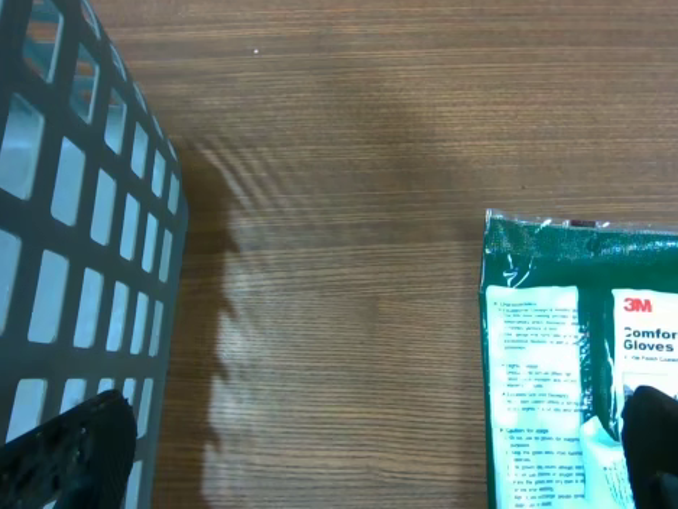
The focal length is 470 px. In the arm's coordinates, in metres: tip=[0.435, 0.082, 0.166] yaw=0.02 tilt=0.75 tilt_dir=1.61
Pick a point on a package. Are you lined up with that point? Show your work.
Package: at (596, 292)
Going straight down, the gripper lands at: (384, 399)
Offset right in the picture ≈ 0.120 m
Offset up in the picture ≈ 0.060 m
Picture right, in the arm's axes = (cos(yaw), sin(yaw)) = (cos(0.02), sin(0.02)) = (1.000, 0.020)
Picture up, in the arm's axes = (-sin(yaw), cos(yaw)) = (-0.020, 1.000)
Move = offset right · picture right + offset up · picture up = 0.120 · (1.000, 0.020) + 0.060 · (-0.020, 1.000) = (0.119, 0.062) m
Goal = tip + move = (0.435, 0.082) + (0.119, 0.062) = (0.554, 0.144) m
Length of the move = √(0.119² + 0.062²) = 0.134 m
Lined up (within 0.02 m)? 0.134 ≥ 0.02, so no
